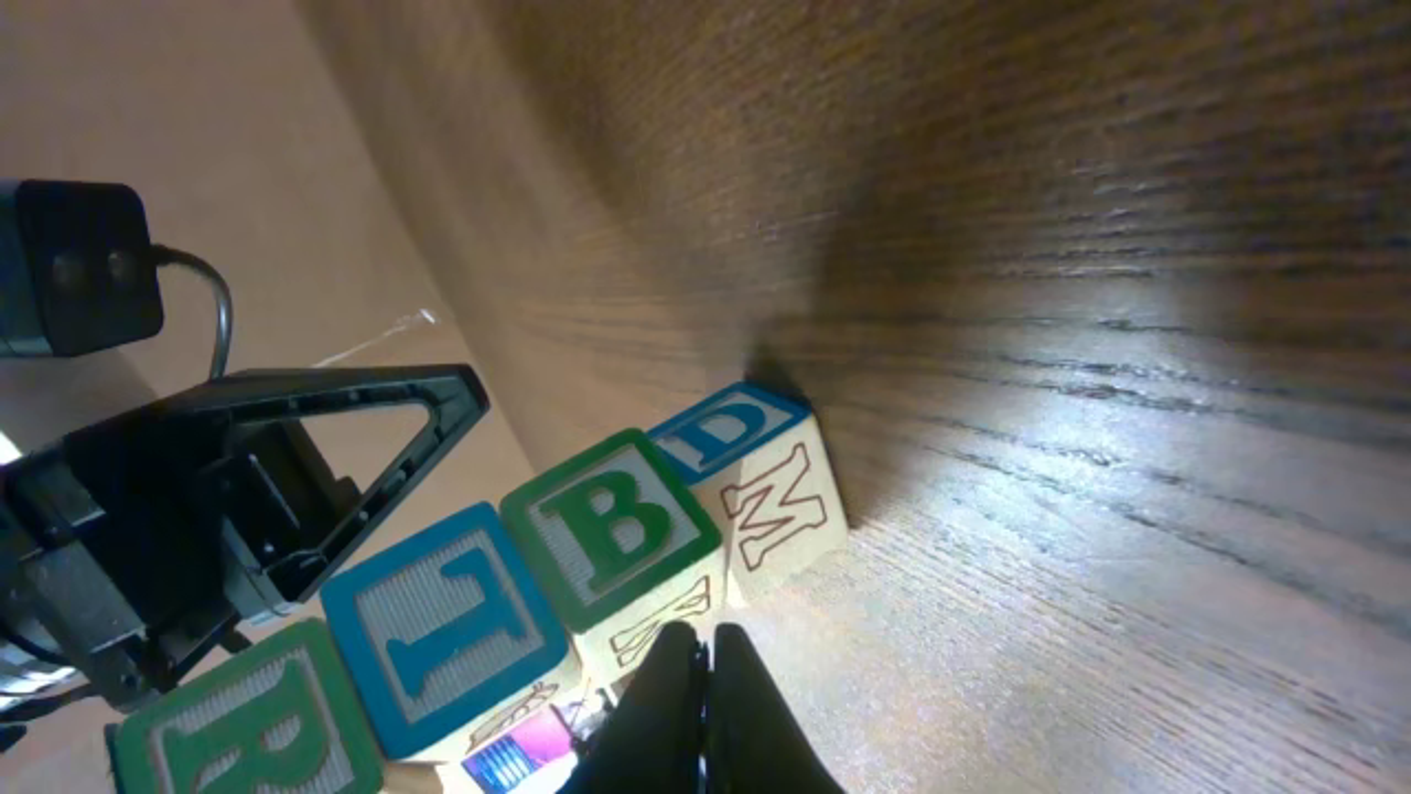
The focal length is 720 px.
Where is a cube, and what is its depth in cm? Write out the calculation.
Pixel: (614, 532)
Opposite edges: (547, 594), (700, 508)
Span in the image = √((700 - 547)² + (594 - 508)²) = 176 px
Actual span ≈ 2.9 cm
Distance = focal length × actual span / span in the image = 720 × 2.9 / 176 = 11.9 cm
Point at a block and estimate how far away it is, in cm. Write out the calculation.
Pixel: (448, 631)
Opposite edges: (397, 546), (497, 735)
Span in the image = √((497 - 397)² + (735 - 546)²) = 214 px
Actual span ≈ 3.3 cm
Distance = focal length × actual span / span in the image = 720 × 3.3 / 214 = 11.1 cm
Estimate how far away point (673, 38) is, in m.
0.119
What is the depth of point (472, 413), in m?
0.206
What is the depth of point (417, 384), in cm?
20.0
